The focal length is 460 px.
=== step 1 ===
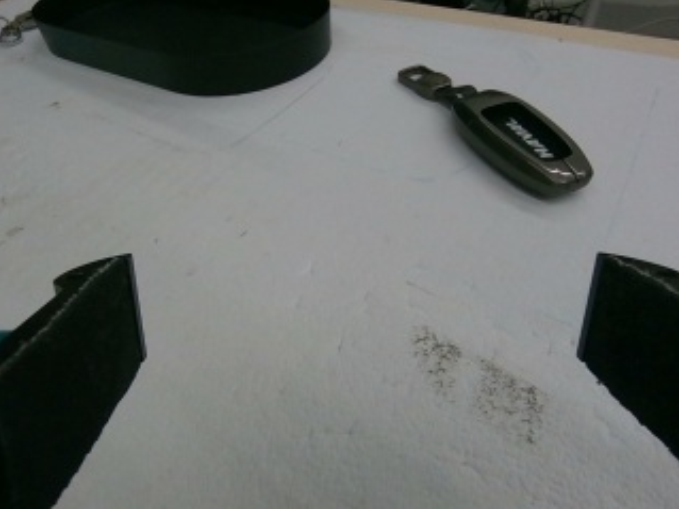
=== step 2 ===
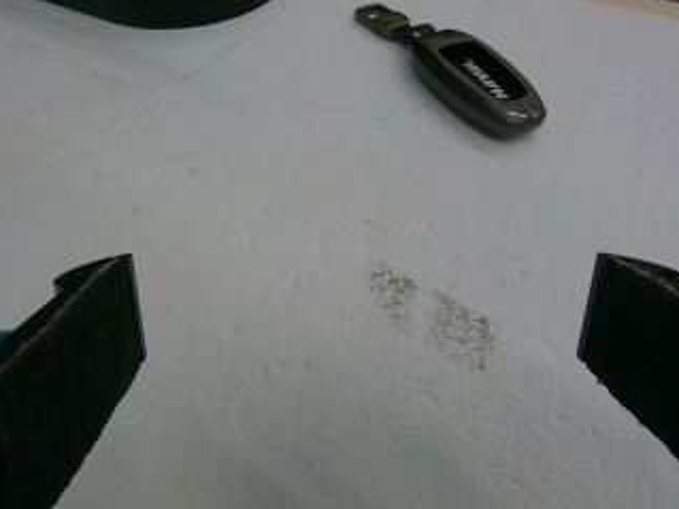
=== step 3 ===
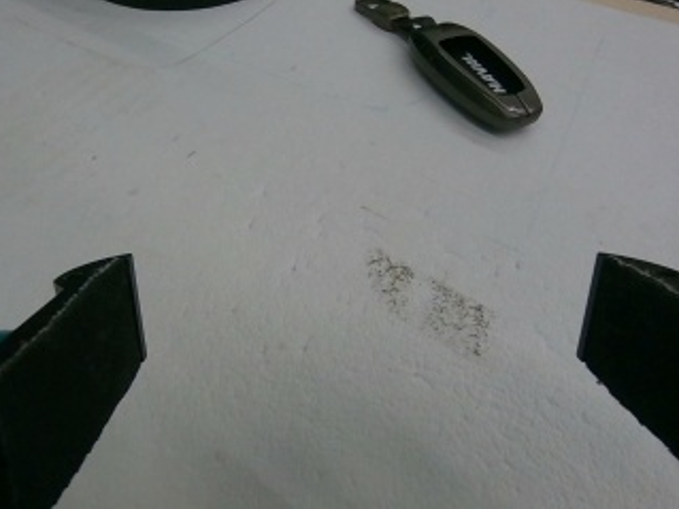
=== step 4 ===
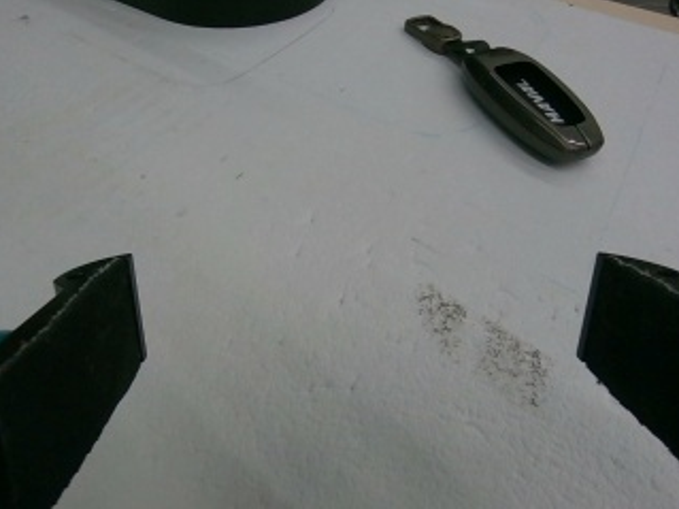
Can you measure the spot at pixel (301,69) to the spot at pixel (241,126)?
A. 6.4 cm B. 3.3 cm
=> A.
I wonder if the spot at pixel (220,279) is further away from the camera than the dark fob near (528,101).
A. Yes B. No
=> B.
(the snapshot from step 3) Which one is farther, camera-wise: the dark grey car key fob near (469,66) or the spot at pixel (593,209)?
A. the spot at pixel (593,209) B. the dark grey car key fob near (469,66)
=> B.
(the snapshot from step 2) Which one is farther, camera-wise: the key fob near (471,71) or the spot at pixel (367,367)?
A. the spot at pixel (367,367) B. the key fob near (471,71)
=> B.
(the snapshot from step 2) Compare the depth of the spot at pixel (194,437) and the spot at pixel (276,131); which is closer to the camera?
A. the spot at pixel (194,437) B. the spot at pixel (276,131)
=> A.
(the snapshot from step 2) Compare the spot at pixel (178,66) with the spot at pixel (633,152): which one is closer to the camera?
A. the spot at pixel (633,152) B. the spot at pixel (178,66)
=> A.
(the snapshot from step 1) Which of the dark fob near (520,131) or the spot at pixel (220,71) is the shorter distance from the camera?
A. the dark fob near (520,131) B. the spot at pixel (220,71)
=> A.
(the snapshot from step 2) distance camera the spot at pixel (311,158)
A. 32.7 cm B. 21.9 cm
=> B.
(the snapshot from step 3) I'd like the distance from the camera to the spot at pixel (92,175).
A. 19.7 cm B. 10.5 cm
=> A.
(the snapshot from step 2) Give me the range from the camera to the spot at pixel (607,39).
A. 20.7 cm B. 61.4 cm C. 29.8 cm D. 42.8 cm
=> C.
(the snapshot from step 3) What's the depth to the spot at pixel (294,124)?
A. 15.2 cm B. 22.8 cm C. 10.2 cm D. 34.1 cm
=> B.
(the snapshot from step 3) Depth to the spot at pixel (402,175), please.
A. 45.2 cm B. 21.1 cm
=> B.
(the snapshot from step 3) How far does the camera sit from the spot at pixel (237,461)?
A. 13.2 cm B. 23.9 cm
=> A.
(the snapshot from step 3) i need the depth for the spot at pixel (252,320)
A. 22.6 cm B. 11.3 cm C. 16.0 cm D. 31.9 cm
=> C.
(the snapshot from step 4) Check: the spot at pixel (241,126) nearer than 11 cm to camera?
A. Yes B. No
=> B.
